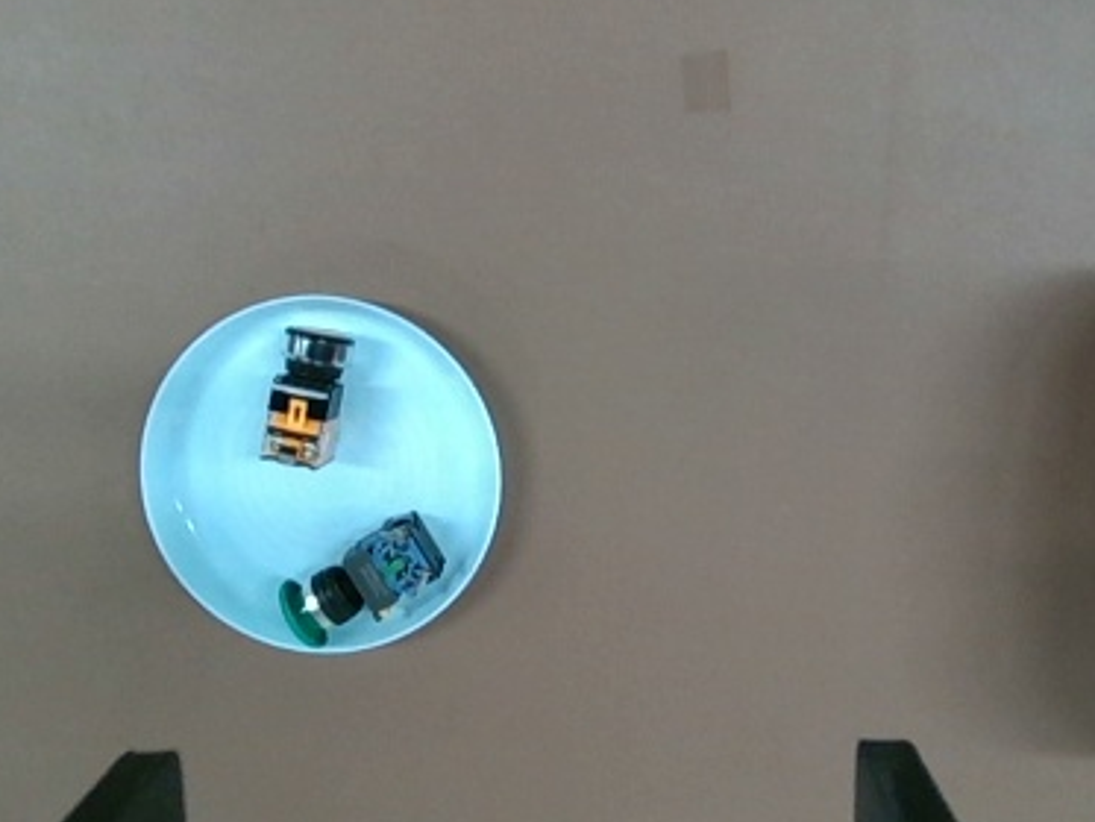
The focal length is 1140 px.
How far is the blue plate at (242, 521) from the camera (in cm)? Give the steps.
Actual span ≈ 18.4 cm
Edges: (142, 474), (500, 474)
Span in pixels = 500 - 142 = 358 px
Depth = focal length * actual span / span in pixels = 1140 * 18.4 / 358 = 58.6 cm
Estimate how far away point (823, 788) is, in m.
0.602
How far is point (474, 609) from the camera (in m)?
0.600
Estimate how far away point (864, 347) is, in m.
0.578
